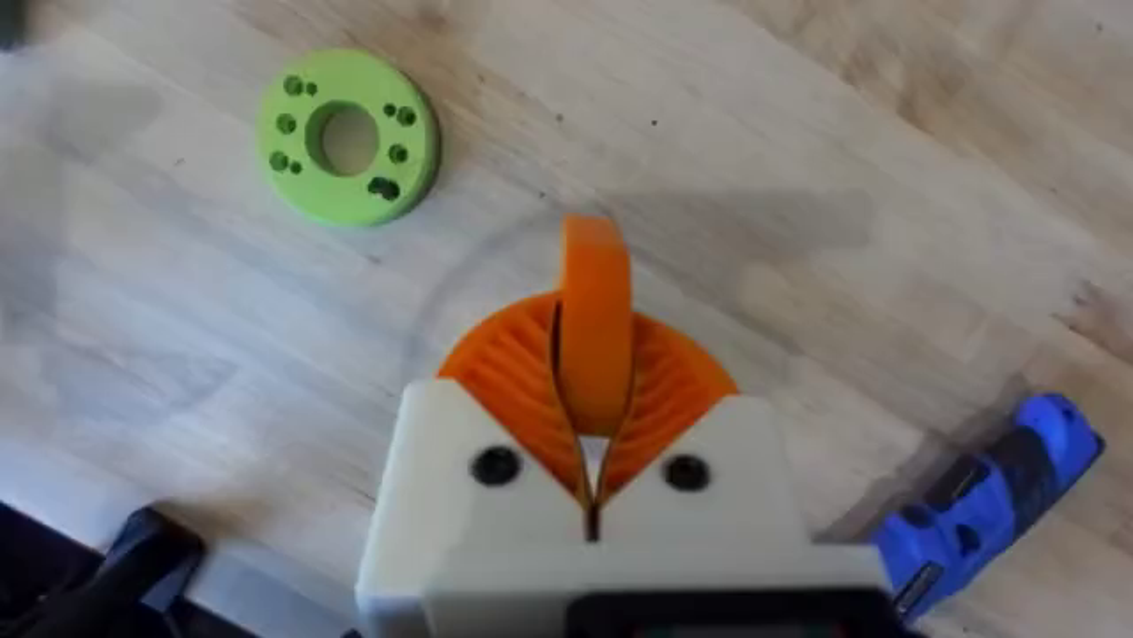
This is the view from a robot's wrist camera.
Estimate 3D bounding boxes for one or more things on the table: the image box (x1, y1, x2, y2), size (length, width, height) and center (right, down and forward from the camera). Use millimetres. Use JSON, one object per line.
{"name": "green plastic ring", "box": [257, 50, 439, 225], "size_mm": [89, 84, 20], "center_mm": [-110, -92, 334]}
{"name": "blue and black tool", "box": [871, 393, 1105, 622], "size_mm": [134, 42, 43], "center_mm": [217, 95, 347]}

